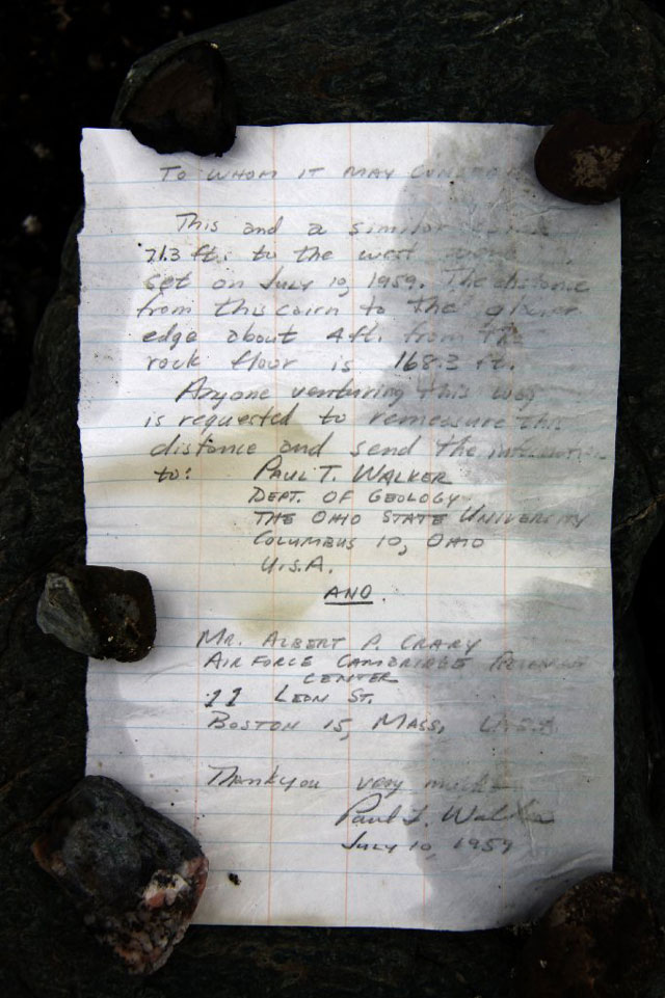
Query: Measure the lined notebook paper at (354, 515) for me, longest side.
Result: 18.7 cm
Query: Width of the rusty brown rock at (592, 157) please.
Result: 2.7 cm
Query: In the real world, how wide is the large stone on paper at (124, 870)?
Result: 4.1 cm
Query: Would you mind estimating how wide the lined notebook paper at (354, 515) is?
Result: 12.1 cm
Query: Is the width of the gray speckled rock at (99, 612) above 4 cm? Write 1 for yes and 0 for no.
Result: 0
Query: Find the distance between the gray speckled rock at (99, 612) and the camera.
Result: 26.6 cm
